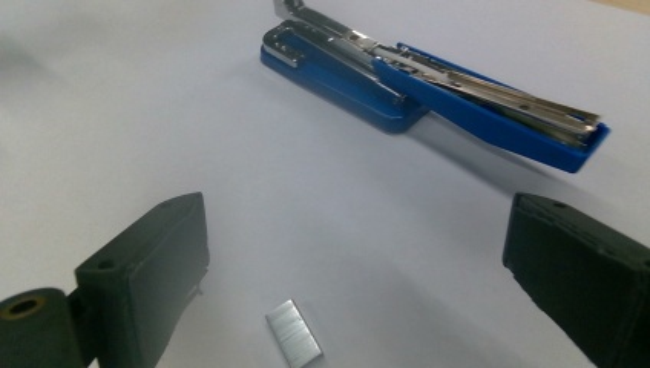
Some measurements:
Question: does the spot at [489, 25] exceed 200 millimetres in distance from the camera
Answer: yep

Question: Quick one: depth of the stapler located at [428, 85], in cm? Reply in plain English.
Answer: Seen from the camera, the stapler located at [428, 85] lies at a depth of 16.9 centimetres.

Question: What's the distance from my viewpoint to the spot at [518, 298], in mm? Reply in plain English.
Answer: Measured from the camera, the spot at [518, 298] is 133 millimetres away.

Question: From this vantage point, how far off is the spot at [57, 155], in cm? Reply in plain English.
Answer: In this image, the depth of the spot at [57, 155] is roughly 21.0 centimetres.

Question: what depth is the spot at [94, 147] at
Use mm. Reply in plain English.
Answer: The spot at [94, 147] sits 211 millimetres from the camera.

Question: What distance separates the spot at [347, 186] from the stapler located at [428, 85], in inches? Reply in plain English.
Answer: Between the spot at [347, 186] and the stapler located at [428, 85], the distance is 2.6 inches.

